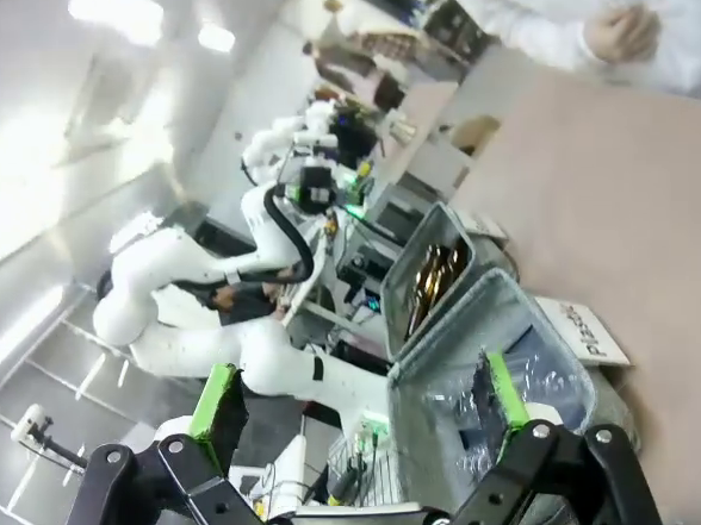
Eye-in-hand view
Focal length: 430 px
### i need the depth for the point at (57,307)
288 cm

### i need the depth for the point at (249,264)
93 cm

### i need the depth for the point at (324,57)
471 cm

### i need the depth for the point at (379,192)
221 cm

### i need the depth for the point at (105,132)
259 cm

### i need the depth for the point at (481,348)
55 cm

